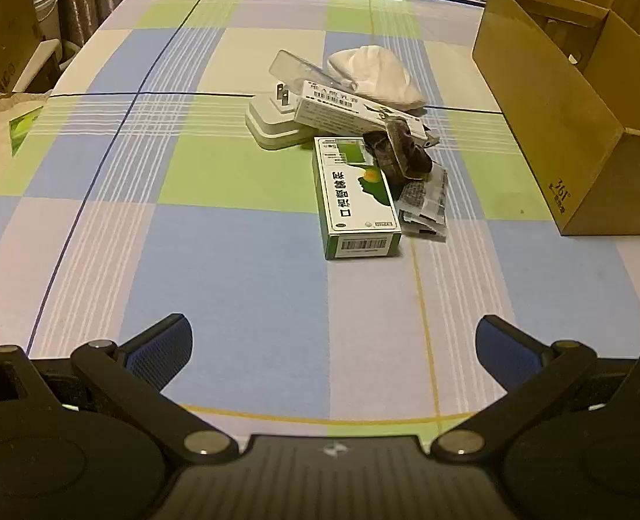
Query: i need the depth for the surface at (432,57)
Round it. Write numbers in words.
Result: Twenty-two inches.
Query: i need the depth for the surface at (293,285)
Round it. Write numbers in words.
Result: Thirteen inches.
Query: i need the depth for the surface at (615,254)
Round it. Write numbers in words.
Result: Fourteen inches.
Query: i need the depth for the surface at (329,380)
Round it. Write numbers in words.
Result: Eleven inches.
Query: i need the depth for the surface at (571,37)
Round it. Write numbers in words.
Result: Twenty inches.
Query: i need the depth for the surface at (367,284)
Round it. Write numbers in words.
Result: Thirteen inches.
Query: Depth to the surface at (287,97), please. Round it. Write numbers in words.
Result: Sixteen inches.
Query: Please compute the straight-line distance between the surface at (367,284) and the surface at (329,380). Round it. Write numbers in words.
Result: Three inches.
